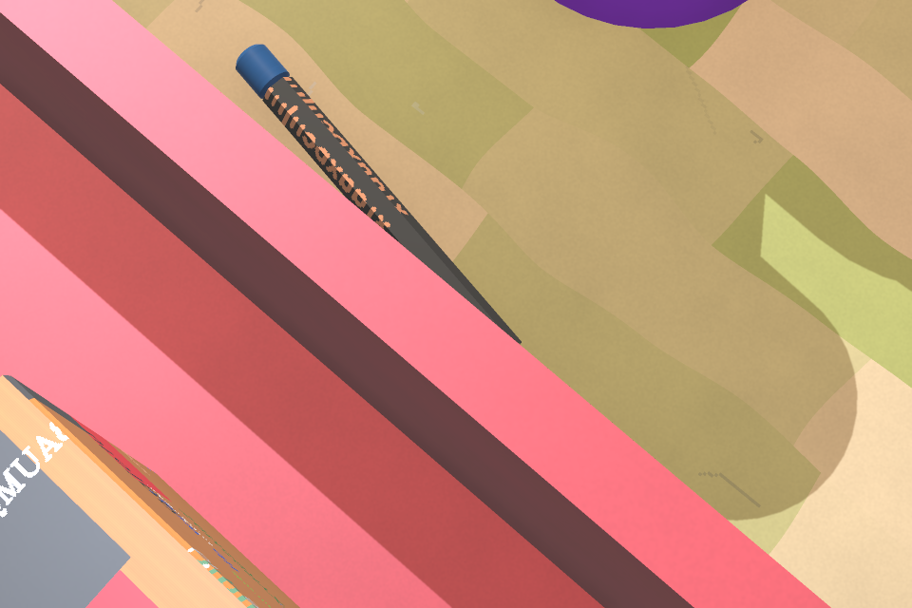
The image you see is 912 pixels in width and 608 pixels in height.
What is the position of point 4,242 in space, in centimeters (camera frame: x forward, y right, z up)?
(32.0, -9.6, 1.3)

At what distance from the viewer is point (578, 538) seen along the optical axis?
22.5 cm

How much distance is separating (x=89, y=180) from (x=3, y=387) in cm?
8.4

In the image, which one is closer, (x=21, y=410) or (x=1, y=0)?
(x=1, y=0)

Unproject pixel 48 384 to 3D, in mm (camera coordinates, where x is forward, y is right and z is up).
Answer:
(314, -85, -17)

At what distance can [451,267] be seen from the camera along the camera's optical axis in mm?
315

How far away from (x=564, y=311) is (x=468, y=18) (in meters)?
0.069

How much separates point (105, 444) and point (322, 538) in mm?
53

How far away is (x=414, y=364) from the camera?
196 mm

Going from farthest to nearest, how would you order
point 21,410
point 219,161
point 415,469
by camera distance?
point 415,469
point 21,410
point 219,161

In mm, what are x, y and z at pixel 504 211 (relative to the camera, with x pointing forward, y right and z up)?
(324, 11, 20)

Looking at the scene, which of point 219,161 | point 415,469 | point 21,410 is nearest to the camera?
point 219,161

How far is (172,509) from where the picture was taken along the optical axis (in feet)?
0.869

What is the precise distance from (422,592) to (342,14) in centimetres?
12.7

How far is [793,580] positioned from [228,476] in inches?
5.89

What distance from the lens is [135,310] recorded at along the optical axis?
1.040 feet

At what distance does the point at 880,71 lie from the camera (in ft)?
1.083

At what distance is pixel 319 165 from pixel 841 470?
0.417 feet

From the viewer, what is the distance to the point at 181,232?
298mm

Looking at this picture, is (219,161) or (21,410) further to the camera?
(21,410)

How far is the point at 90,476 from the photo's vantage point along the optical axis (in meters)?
0.240

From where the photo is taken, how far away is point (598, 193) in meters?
0.325
